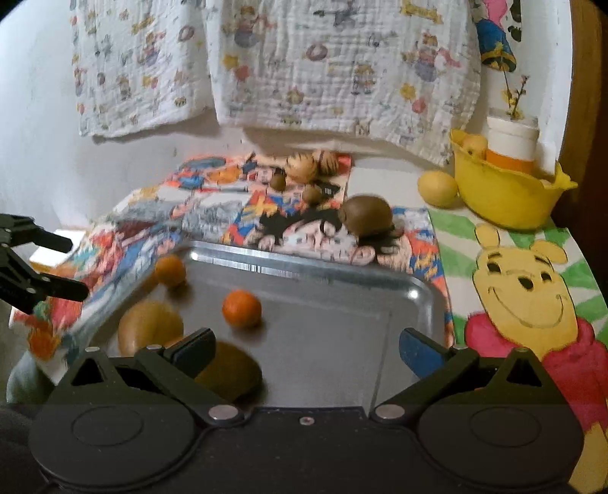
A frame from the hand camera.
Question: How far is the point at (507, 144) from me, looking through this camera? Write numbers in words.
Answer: Twenty-nine centimetres

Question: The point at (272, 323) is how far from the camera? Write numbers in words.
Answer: Twenty-four centimetres

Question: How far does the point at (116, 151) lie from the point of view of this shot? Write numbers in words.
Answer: Sixty-two centimetres

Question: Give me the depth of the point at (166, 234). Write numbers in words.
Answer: Thirty-five centimetres

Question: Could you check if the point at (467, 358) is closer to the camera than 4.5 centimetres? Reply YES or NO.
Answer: NO

